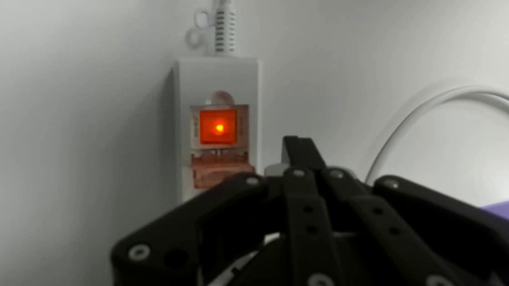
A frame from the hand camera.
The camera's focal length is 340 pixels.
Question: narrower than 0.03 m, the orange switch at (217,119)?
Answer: Yes

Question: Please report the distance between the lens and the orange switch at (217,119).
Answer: Around 18.4 cm

